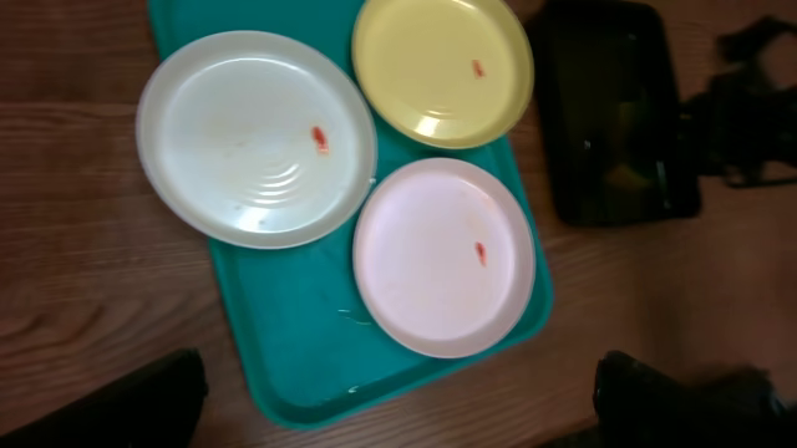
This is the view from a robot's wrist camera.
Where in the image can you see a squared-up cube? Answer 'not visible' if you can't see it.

not visible

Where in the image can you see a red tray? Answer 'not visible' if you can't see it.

not visible

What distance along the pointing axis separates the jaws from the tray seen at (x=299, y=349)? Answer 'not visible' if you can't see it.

18.7cm

